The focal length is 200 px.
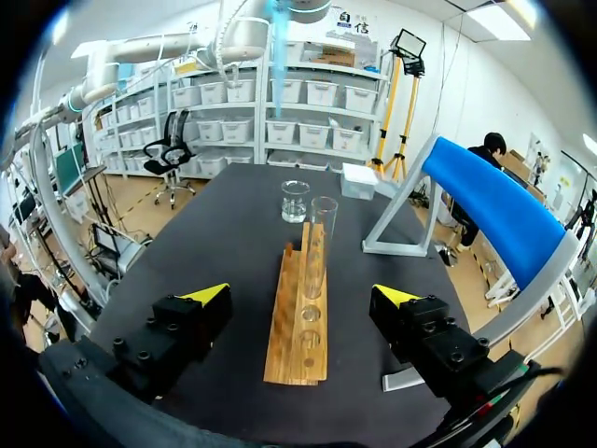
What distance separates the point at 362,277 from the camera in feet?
1.132

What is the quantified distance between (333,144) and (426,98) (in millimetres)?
1417

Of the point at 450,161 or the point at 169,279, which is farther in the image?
the point at 169,279

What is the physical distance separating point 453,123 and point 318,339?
114.24 inches

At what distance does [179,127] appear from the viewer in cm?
151.0

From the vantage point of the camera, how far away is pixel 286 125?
170.0cm

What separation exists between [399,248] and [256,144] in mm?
1804

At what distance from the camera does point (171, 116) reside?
156.8cm

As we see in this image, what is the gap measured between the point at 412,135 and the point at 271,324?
8.334ft

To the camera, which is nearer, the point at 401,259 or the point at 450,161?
the point at 450,161

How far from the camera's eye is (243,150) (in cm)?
215.2

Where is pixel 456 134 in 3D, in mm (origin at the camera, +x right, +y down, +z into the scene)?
(2078, -1118, 1870)

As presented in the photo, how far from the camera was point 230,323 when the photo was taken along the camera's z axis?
0.821 ft

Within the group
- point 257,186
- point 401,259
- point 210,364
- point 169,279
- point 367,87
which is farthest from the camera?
point 367,87

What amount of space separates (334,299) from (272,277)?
0.370 ft

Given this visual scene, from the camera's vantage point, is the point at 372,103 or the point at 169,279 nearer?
the point at 169,279

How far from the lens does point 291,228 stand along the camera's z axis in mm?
451

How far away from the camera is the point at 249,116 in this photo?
6.458 ft

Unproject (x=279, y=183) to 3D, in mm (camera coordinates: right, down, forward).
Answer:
(-75, -112, 634)

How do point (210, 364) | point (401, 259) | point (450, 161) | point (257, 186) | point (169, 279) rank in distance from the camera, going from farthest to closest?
point (257, 186)
point (401, 259)
point (169, 279)
point (450, 161)
point (210, 364)

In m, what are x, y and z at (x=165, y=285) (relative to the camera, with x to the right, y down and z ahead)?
(-0.250, 0.123, 0.280)

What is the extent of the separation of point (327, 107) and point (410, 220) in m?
1.466

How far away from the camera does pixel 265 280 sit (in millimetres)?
326
